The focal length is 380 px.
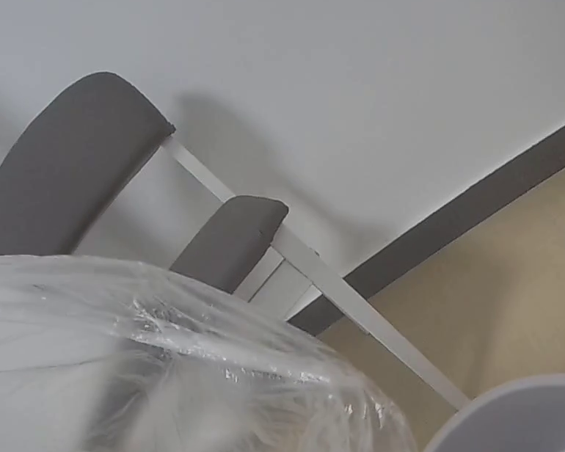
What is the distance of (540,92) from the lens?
0.69 m

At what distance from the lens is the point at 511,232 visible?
73.5 centimetres

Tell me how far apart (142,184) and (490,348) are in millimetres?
798

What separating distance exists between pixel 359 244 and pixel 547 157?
483 millimetres

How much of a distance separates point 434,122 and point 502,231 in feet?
0.91

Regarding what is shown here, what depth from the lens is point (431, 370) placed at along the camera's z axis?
0.47 m

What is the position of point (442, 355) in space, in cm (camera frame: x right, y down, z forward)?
(29.2, 23.2, 63.2)

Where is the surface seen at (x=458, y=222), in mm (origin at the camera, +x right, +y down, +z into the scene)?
(407, -24, 845)

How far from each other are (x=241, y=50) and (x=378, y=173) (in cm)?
37.0

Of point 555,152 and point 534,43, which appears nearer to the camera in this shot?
point 534,43

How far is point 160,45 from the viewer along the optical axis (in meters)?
0.76

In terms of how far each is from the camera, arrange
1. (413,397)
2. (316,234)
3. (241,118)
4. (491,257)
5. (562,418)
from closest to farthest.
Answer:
(562,418) → (413,397) → (491,257) → (241,118) → (316,234)

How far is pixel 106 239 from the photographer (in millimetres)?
919

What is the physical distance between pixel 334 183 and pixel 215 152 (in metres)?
0.26

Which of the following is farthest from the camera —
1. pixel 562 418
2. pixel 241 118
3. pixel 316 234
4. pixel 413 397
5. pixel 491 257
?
pixel 316 234

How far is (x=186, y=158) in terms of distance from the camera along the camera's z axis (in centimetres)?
73.0

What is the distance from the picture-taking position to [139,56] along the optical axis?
2.549ft

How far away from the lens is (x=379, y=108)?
2.517 ft

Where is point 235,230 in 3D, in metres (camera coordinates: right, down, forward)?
(-0.050, 0.004, 0.427)

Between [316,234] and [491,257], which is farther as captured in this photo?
[316,234]

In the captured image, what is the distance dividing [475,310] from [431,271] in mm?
207

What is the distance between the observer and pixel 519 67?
68.0 cm
